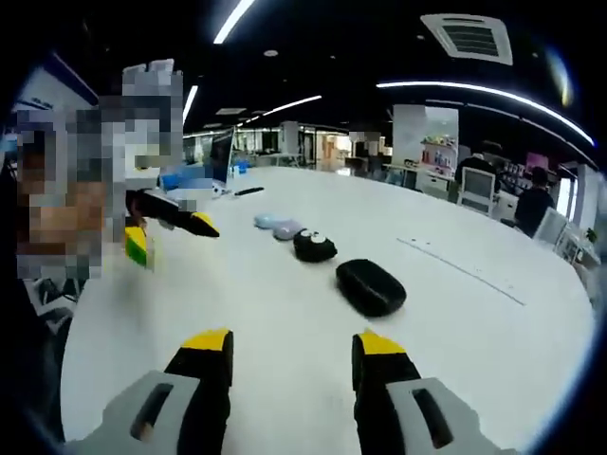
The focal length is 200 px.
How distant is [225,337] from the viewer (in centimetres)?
9.7

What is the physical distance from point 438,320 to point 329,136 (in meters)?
5.906

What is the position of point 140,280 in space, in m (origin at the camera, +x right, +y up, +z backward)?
(-0.239, -0.062, -0.236)

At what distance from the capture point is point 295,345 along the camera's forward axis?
0.536ft

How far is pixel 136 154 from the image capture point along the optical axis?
165 millimetres

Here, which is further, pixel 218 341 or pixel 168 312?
pixel 168 312

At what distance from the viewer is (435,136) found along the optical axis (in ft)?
8.678

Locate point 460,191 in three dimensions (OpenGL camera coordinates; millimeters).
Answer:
(1947, 568, -1737)

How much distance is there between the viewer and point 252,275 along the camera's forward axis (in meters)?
0.261

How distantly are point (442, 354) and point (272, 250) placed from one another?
27.8cm

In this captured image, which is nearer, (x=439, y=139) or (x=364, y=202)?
(x=364, y=202)

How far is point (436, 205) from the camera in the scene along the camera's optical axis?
0.606 metres

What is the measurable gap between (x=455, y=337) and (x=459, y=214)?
0.585m

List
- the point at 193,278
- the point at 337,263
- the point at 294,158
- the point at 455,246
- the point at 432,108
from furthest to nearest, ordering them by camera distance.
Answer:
the point at 294,158, the point at 432,108, the point at 455,246, the point at 337,263, the point at 193,278

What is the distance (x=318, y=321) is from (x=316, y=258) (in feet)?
0.357

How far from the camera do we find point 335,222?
434 mm

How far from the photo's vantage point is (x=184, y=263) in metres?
0.287
